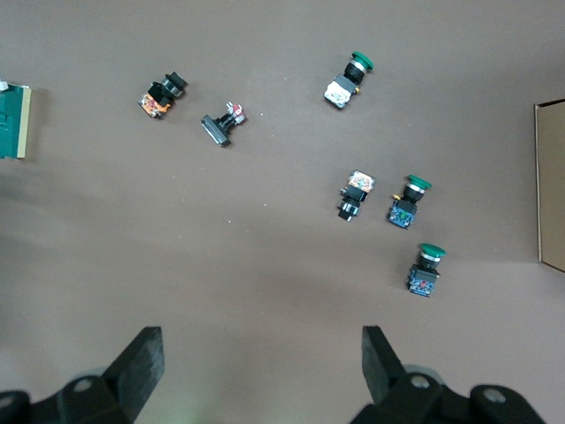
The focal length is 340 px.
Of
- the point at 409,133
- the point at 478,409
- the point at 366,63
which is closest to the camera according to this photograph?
the point at 478,409

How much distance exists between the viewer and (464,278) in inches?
21.76

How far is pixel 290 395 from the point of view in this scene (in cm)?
61.5

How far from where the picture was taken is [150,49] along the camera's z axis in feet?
1.82

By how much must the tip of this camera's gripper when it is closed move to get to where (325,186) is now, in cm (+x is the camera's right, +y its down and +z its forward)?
(7.7, -10.3, 39.2)

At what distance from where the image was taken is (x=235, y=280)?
0.60 m

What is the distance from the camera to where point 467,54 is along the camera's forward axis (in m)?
0.51

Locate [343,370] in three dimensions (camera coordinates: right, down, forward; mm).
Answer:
(104, 276, 598)

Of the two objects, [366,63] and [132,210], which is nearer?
[366,63]

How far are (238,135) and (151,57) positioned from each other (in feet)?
0.63

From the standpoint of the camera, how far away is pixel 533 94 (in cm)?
50.4

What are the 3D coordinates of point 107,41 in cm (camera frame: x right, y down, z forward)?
(-29.4, -28.4, 56.0)

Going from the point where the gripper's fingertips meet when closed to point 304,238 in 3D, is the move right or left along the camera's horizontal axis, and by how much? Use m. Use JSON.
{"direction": "right", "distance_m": 0.043}

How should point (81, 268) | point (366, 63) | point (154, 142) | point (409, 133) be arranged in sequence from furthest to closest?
1. point (81, 268)
2. point (154, 142)
3. point (409, 133)
4. point (366, 63)

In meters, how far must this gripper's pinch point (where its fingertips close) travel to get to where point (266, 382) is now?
0.52

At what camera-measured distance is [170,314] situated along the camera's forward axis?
0.62 metres

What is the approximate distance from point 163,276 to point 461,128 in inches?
21.71

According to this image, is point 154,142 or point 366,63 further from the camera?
point 154,142

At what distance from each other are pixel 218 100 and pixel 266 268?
290 millimetres

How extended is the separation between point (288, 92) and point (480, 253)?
401 millimetres

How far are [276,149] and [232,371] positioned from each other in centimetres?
40.6

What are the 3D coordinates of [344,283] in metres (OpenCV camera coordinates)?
(0.101, 0.119, 0.575)

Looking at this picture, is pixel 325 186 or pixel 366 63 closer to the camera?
pixel 366 63

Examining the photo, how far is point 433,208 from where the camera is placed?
1.780ft

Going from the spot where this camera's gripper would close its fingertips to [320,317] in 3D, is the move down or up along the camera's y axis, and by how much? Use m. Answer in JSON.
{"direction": "down", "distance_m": 0.120}

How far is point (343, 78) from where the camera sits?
1.660 feet

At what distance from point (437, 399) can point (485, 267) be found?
530mm
